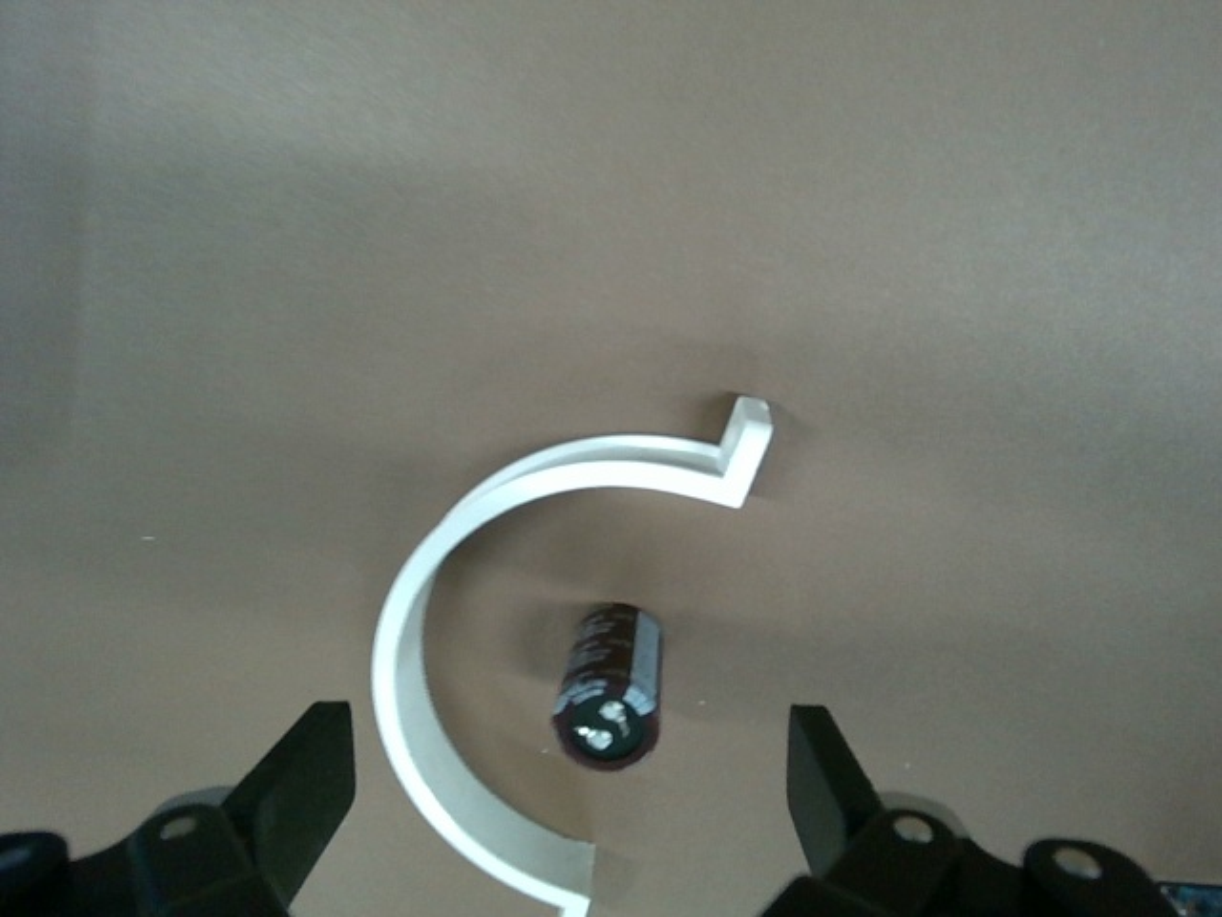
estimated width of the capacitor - 27 mm
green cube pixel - green cube not found
